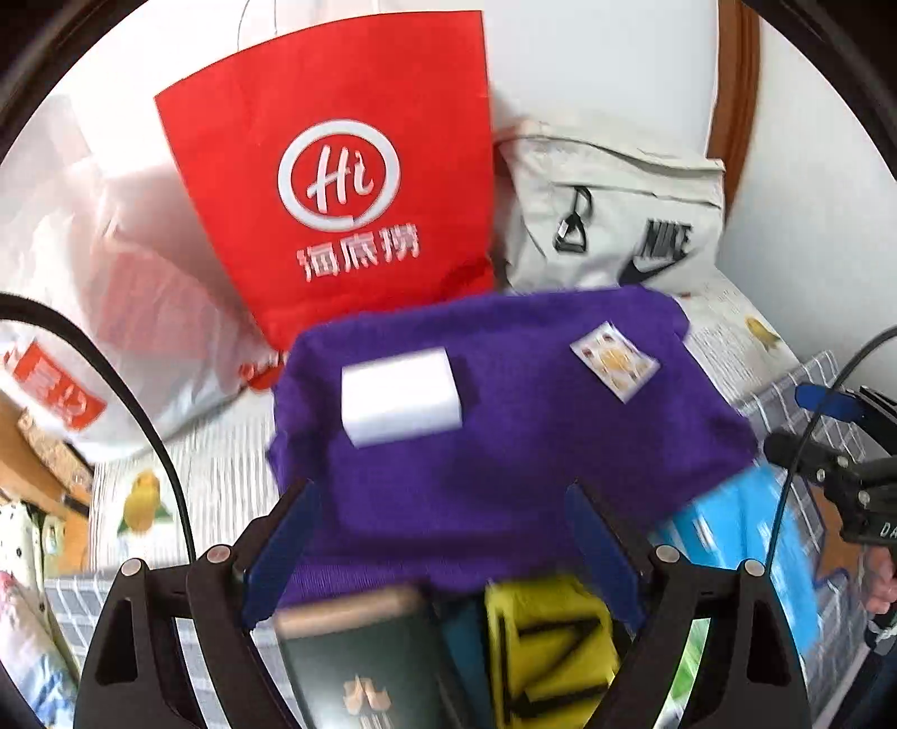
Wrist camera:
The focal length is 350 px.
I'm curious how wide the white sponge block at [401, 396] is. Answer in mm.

80 millimetres

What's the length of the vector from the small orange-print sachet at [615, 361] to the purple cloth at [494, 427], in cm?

13.1 centimetres

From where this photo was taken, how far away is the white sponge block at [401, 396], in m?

0.232 metres

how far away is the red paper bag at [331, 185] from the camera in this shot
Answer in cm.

20.0 centimetres

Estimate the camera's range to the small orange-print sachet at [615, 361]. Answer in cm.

27.9 centimetres

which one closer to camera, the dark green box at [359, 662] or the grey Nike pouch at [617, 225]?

the dark green box

